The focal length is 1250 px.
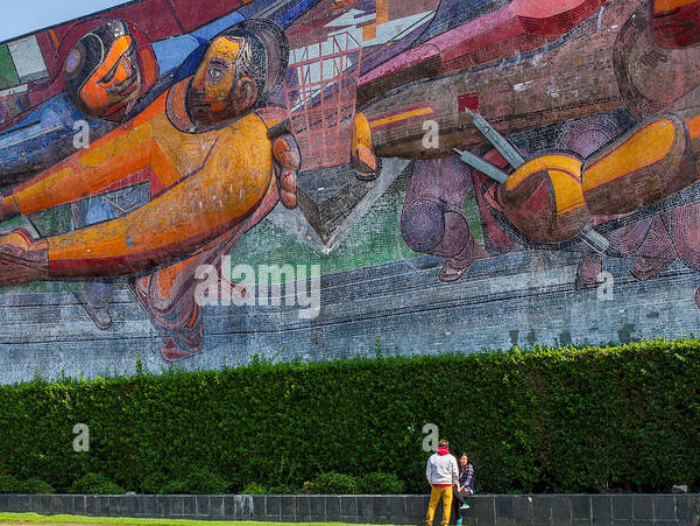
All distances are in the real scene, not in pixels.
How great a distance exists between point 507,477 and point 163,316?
11885 millimetres

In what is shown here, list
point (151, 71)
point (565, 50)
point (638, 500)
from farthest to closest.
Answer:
point (151, 71), point (565, 50), point (638, 500)

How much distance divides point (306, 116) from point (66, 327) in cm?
1019

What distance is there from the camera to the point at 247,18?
3317cm

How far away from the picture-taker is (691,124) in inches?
988

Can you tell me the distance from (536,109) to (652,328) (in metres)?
5.33

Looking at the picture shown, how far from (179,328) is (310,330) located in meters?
4.46

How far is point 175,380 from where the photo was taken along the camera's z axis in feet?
105

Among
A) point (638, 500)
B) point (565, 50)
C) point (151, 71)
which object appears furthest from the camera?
point (151, 71)

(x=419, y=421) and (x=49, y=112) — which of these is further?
(x=49, y=112)

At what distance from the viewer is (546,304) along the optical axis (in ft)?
87.8

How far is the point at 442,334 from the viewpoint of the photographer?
28312 millimetres

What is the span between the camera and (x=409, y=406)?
27.4 metres

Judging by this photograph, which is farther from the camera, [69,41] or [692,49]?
[69,41]

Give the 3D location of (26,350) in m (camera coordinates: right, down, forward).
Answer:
(-9.74, 2.61, 36.85)

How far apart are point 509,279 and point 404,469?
4762 mm

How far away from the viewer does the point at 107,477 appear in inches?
1306

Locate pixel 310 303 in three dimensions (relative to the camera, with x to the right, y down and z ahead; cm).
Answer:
(-99, 101, 3088)

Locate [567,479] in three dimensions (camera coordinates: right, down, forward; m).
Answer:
(4.34, 4.33, 25.06)

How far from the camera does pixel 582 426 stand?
81.4ft

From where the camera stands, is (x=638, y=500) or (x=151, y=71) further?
(x=151, y=71)

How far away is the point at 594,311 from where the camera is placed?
26.1 meters

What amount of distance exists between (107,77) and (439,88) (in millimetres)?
11491
